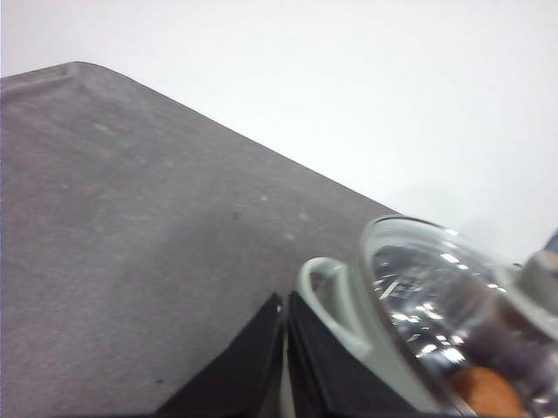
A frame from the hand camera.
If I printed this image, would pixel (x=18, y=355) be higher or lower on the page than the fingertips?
Pixel (x=18, y=355) is lower in the image.

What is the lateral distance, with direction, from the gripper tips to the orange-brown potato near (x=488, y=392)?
That's 13.8 cm right.

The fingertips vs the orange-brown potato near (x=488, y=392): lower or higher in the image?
In the image, the fingertips appear higher than the orange-brown potato near (x=488, y=392).

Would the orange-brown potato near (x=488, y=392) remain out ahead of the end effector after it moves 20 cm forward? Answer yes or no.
No

